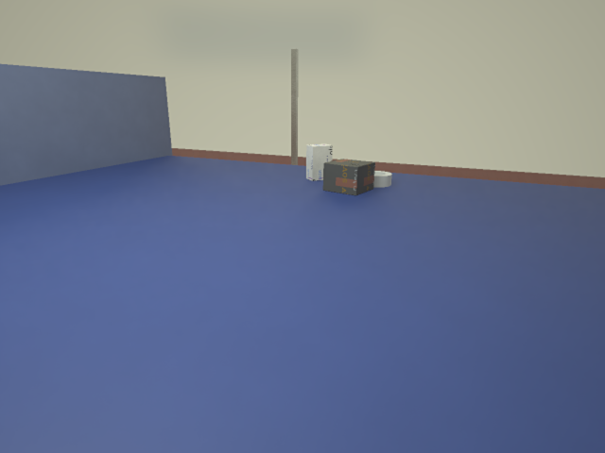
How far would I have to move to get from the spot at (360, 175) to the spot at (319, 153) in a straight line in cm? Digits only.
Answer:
12.3
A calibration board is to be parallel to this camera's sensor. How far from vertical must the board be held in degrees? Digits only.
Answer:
18
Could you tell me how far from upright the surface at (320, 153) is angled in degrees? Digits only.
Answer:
0
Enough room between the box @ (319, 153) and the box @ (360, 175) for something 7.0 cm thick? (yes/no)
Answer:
no
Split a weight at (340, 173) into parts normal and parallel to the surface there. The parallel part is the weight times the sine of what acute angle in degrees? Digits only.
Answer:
90
